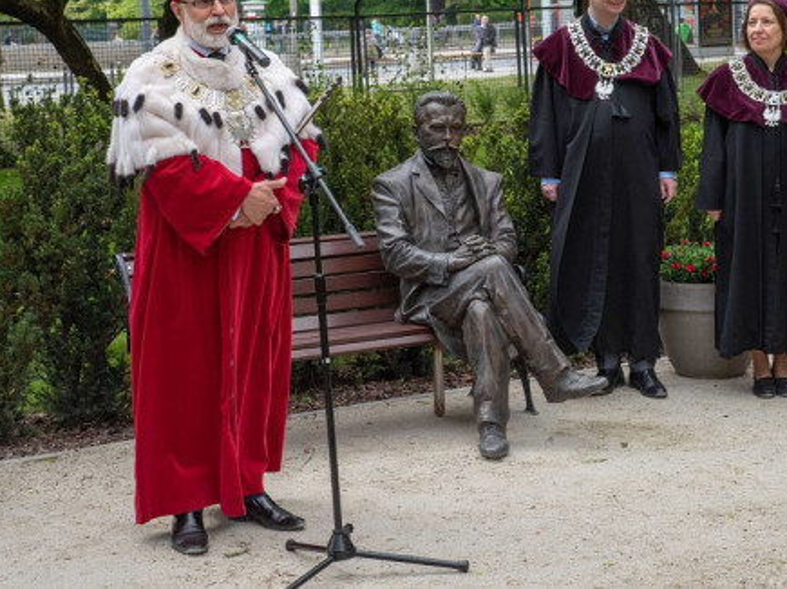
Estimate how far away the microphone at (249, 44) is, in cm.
509.0
